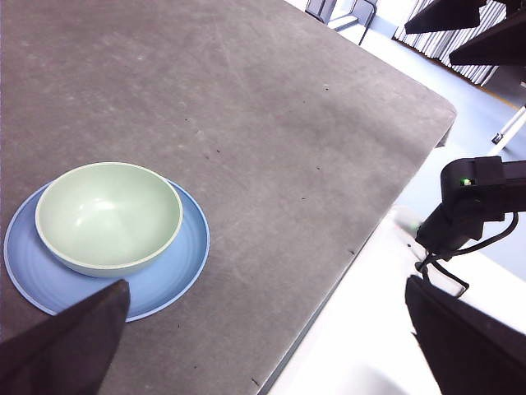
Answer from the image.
<question>Should the jaws be shifted right to match up with the bowl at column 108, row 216? Return a boolean.</question>
<answer>false</answer>
<question>quick check: the blue plate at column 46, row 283 left or right of the tool tip
Answer in a sentence.</question>
<answer>With respect to the fingers, the blue plate is located on the left.</answer>
<question>How much reach is still needed along the approach axis to get level with the bowl, in centimeters? Answer in a sentence.</question>
<answer>Moving straight along its axis, the tool tip reaches the level of the bowl after 30.5 centimetres.</answer>
<question>What forward distance along the gripper's pointing direction separates the fingertips from the blue plate, in centimeters? Answer in a sentence.</question>
<answer>The remaining forward travel before the fingers are even with the blue plate is 21.2 centimetres.</answer>
